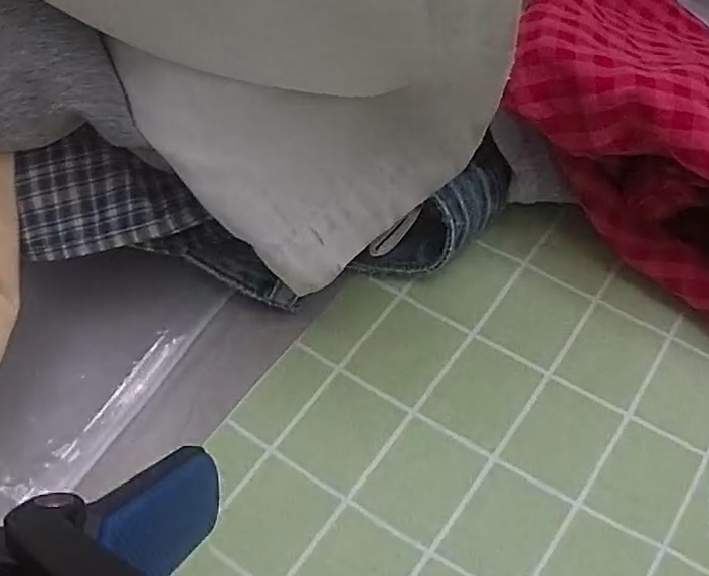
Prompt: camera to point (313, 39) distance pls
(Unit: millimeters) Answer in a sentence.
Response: The z-distance from the camera to point (313, 39) is 248 mm.

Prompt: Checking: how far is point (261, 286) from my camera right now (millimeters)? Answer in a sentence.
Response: Point (261, 286) lies at roughly 328 mm from the camera.

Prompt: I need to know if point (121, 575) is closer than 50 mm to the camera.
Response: No

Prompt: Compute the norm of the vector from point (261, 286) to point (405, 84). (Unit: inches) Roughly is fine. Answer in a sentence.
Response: Going straight from point (261, 286) to point (405, 84) covers 4 in.

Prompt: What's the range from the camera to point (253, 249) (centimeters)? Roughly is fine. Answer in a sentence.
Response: Point (253, 249) sits 30 cm from the camera.

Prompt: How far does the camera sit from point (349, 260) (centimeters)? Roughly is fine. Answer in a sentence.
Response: Seen from the camera, point (349, 260) lies at a depth of 31 cm.

